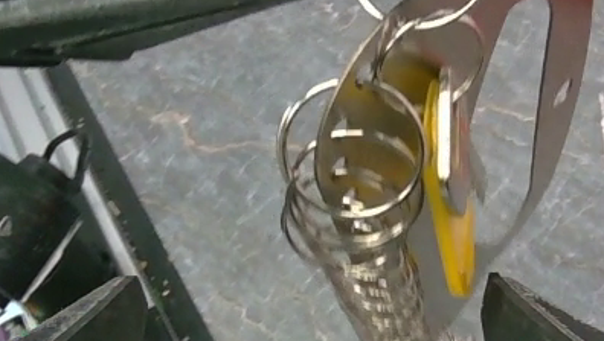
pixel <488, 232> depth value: 444 millimetres
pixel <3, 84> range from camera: 648 millimetres
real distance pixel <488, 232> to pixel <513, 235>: 19 millimetres
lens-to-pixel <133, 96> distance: 598 millimetres
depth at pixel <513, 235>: 430 millimetres
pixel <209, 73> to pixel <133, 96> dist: 73 millimetres
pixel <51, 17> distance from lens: 102 millimetres
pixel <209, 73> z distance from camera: 589 millimetres
